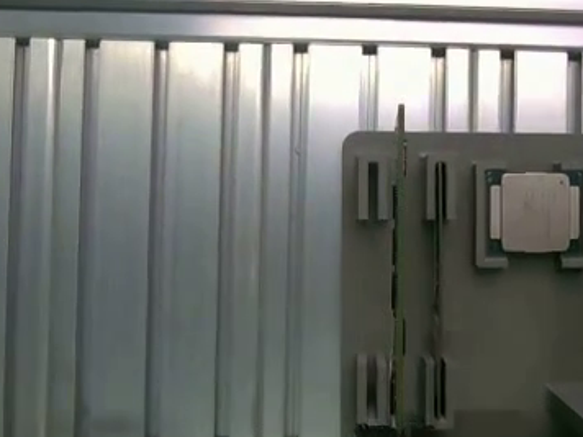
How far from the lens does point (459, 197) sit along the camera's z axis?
1.157ft

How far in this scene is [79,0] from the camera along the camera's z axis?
38.4cm

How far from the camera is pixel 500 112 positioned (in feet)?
1.19

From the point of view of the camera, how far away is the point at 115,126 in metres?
0.38

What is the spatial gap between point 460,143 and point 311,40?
0.10 m

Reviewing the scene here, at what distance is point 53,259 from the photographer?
1.256ft

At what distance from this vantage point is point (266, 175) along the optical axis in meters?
0.37

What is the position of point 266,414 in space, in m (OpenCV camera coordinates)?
(-0.014, 0.111, 0.371)

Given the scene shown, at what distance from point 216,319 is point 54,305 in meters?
0.09

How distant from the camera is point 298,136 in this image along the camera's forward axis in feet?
1.22

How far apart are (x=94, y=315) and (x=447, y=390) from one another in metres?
0.20

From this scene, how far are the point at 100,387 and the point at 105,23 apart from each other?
0.21 metres

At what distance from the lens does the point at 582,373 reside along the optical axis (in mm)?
348

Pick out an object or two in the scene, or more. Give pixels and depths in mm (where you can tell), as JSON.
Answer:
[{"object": "ram", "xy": [400, 283]}, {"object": "grey holder", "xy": [516, 346], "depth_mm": 350}]

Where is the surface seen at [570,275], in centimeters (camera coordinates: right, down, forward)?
(15.7, 3.2, 34.8)
